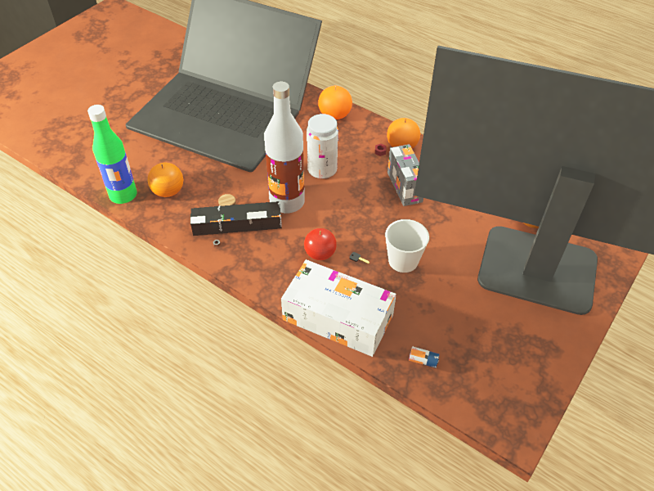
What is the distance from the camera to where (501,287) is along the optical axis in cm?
130.0

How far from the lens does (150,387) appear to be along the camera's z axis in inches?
72.20

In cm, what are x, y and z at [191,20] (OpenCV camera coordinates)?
(-34.1, -56.6, 168.9)

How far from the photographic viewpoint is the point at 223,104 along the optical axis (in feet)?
5.407

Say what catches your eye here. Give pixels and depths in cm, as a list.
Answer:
- cup [405, 240]: 135.2 cm

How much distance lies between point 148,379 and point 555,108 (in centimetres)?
130.5

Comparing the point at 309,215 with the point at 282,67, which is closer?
the point at 309,215

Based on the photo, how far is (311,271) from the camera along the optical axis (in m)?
1.246

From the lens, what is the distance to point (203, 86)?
1.693 metres

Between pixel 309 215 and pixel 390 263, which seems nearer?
pixel 390 263

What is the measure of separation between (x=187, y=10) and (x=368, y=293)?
2.280 m

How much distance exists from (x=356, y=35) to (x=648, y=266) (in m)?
1.553

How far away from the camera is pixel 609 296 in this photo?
1.301m

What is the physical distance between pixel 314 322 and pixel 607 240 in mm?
554

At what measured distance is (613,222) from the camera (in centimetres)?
118.3

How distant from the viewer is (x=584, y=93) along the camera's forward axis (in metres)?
1.018

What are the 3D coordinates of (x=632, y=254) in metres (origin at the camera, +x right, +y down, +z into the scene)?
(0.624, 0.018, 1.369)

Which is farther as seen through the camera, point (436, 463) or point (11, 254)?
point (11, 254)
